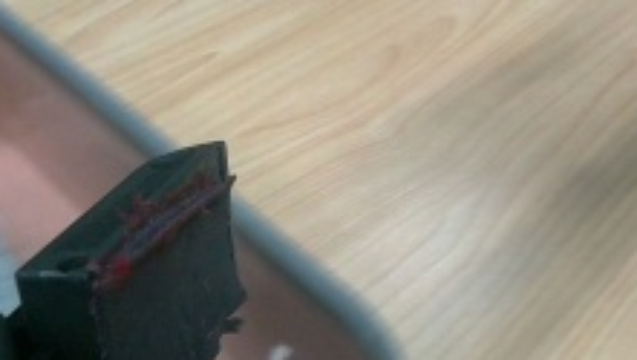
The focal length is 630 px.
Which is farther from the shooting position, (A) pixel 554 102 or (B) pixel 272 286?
(A) pixel 554 102

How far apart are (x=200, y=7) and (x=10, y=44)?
15.9cm

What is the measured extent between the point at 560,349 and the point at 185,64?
8.91 inches

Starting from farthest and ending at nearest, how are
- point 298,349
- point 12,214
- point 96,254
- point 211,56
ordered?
point 211,56 > point 12,214 > point 298,349 > point 96,254

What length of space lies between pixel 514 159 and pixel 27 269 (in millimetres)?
240

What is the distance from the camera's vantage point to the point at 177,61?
0.333 metres

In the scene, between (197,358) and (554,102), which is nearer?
(197,358)

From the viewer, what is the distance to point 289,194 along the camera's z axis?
273mm

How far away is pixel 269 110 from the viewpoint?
1.007 feet

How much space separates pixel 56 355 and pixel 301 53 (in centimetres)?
27.7

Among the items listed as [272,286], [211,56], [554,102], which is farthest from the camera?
[211,56]

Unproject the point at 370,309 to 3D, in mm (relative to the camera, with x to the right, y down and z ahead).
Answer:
(20, 48, 234)

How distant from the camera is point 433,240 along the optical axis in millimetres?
253

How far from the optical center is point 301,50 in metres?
0.336

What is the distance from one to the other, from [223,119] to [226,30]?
7.0cm

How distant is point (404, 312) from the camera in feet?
0.763

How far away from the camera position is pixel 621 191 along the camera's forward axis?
26.2 cm

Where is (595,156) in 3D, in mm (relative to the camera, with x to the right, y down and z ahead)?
(129, -11, 276)

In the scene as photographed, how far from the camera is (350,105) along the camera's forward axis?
1.005 feet

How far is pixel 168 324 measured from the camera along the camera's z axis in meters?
0.081

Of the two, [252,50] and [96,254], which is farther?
[252,50]

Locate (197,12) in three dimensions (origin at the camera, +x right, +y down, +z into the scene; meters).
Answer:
(-0.066, -0.094, 0.362)
